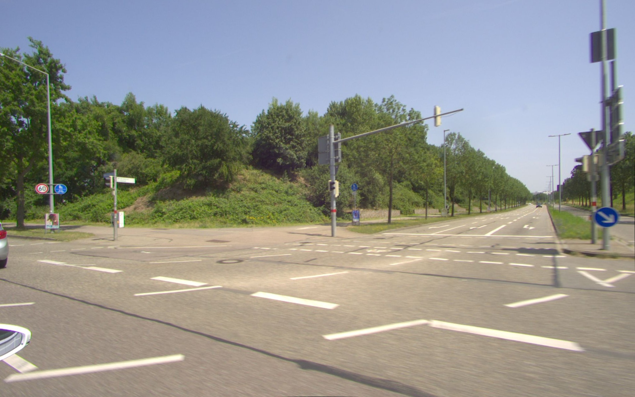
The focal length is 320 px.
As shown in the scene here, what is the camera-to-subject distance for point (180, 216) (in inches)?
1040

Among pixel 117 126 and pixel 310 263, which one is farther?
pixel 117 126

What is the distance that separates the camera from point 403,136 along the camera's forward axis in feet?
93.9

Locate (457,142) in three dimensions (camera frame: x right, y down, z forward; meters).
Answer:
(18.50, -7.86, 42.95)

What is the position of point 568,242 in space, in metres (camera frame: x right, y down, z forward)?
(9.94, 1.46, 12.91)

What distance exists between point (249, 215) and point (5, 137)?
1635 cm

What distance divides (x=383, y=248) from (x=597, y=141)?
8.77 meters

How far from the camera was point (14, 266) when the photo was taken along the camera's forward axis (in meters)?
8.89

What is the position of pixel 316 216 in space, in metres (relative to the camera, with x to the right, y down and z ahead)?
(-0.18, 1.10, 32.18)

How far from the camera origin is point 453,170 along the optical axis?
155 feet

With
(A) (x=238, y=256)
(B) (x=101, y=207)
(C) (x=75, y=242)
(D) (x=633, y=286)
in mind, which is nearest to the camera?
(D) (x=633, y=286)

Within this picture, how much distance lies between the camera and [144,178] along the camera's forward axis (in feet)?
120

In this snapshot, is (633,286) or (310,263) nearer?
(633,286)

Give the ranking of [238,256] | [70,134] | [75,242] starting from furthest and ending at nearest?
[70,134], [75,242], [238,256]

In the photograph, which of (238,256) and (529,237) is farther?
(529,237)

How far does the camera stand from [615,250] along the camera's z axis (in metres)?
10.6

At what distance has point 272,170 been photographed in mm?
40742

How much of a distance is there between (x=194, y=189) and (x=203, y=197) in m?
2.41

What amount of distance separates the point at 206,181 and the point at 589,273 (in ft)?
101

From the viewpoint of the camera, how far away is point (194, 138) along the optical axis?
29.6 metres

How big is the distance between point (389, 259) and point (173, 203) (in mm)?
24177

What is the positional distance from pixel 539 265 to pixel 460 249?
3382 mm

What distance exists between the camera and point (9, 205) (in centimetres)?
3908
